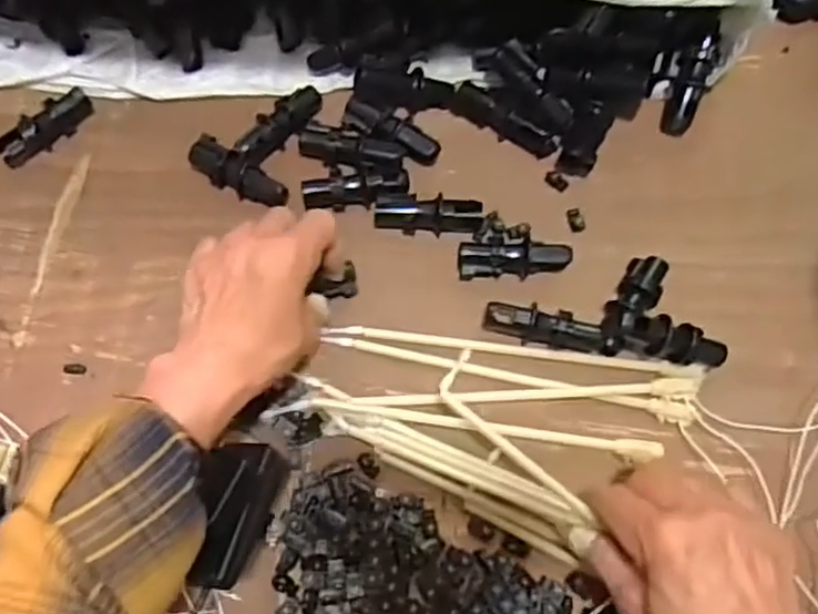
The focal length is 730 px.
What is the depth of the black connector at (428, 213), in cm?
46.0
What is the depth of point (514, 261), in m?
0.441
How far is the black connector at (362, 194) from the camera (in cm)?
46.3
